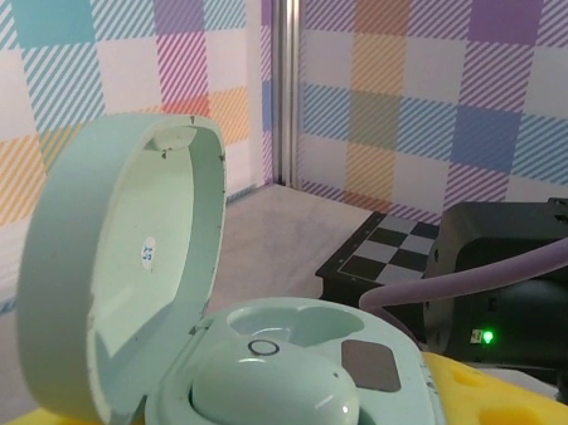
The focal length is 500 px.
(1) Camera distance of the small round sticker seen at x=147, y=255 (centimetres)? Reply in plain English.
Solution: The estimated depth of the small round sticker seen at x=147, y=255 from the camera is 8.6 cm.
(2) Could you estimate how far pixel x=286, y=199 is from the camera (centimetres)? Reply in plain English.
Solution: Pixel x=286, y=199 sits 79.4 cm from the camera.
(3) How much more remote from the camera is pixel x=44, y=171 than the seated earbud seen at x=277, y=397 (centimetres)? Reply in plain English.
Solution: Taking the seated earbud seen at x=277, y=397 as the reference, pixel x=44, y=171 is farther away by 49.1 cm.
